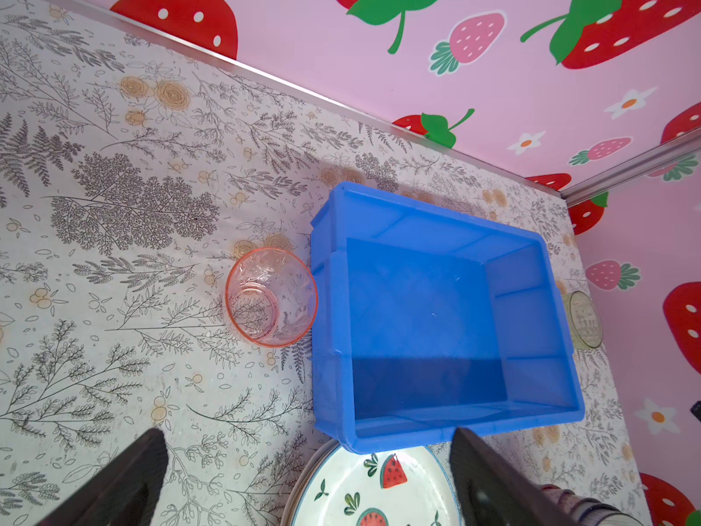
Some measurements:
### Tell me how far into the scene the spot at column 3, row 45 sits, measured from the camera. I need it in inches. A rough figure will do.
It's roughly 10 in from the lens.

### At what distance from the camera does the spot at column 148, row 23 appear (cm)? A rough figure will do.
The spot at column 148, row 23 sits about 37 cm away.

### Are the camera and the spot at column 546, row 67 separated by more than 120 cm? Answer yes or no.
no

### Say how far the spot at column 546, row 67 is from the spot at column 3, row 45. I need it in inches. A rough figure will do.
That's roughly 28 in.

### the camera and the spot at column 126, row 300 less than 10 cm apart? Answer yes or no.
no

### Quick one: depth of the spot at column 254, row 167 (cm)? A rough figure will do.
38 cm or so.

